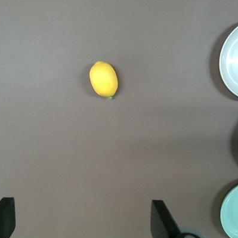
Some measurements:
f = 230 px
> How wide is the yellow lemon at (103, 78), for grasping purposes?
Approximately 6.3 centimeters.
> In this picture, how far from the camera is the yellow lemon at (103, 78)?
Approximately 52.7 centimeters.
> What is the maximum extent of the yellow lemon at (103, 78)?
Approximately 9.1 centimeters.
